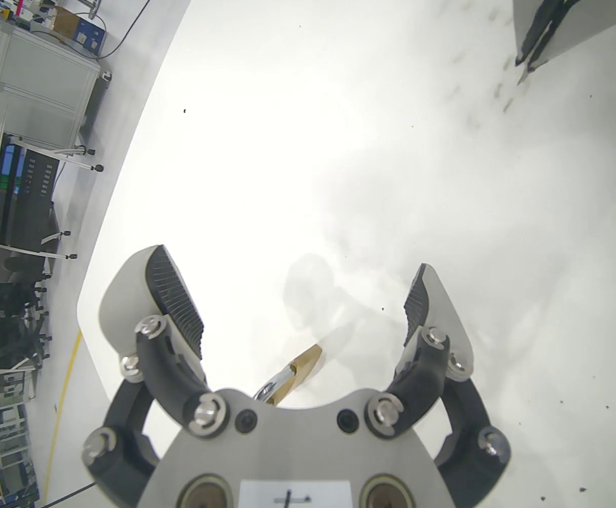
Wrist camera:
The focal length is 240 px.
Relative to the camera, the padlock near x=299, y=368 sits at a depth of 0.16 m.
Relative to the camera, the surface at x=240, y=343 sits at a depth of 0.22 m.
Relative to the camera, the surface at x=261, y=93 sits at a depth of 0.21 m.
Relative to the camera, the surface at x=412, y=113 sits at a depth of 0.15 m.
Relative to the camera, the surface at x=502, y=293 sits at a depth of 0.13 m.
